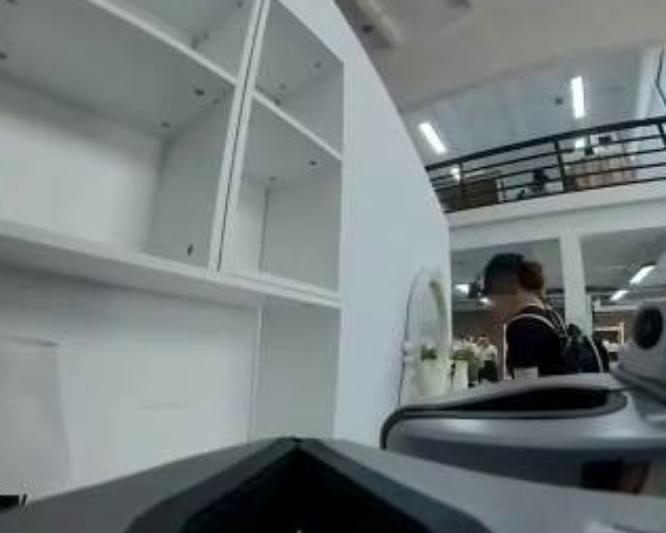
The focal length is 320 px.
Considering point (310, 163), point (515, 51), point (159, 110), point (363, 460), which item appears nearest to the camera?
point (363, 460)

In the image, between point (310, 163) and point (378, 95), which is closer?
point (310, 163)

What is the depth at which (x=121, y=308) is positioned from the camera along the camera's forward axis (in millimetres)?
498

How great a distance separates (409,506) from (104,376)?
1.949 ft

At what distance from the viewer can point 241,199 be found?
2.438 feet

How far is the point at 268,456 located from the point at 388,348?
1275 millimetres

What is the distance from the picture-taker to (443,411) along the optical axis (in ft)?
0.358

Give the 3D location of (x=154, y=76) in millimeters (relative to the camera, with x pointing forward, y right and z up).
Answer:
(418, -274, 308)

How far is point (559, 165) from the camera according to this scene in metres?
3.490

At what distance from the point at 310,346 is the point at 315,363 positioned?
3.6 cm

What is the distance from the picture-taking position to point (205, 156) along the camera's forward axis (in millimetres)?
463

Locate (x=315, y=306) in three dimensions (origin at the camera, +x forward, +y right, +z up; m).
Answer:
(0.625, -0.035, -0.080)

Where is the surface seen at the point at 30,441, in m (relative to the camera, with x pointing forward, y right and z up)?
(0.232, -0.334, -0.196)

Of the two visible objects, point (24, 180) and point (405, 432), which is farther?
point (24, 180)

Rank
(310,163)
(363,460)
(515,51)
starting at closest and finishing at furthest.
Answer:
(363,460) < (310,163) < (515,51)

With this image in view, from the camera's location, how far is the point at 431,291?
180.3 cm

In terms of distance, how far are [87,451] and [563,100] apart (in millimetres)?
6764

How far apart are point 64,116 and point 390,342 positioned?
1.297 m

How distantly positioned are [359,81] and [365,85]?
0.201 ft

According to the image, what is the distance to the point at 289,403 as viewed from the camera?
638 millimetres

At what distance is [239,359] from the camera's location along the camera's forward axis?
70.0 cm

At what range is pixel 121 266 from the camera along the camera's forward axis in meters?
0.326

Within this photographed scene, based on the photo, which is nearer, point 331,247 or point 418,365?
point 331,247
